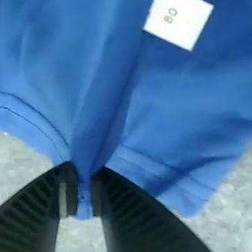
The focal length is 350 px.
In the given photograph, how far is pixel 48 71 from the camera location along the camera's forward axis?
0.15 m

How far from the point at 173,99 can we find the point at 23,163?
89mm

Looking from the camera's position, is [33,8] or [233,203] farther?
[233,203]

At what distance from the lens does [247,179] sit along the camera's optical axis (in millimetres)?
189

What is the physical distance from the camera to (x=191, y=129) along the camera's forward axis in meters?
0.17

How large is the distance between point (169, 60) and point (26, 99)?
0.07m

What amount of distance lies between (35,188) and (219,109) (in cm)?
9.1

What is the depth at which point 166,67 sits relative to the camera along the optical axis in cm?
15.3

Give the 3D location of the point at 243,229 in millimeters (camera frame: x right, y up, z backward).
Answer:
(64, -56, -201)

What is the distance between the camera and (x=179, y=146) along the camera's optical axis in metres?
0.17

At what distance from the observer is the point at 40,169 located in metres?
0.19

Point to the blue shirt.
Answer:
[88, 65]

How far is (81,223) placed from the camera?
203 mm

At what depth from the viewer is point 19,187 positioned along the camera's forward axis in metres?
0.20

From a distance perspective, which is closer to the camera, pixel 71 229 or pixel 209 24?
pixel 209 24

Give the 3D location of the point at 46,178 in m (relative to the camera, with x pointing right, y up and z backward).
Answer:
(-0.027, -0.018, -0.118)

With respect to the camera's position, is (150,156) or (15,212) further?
(150,156)
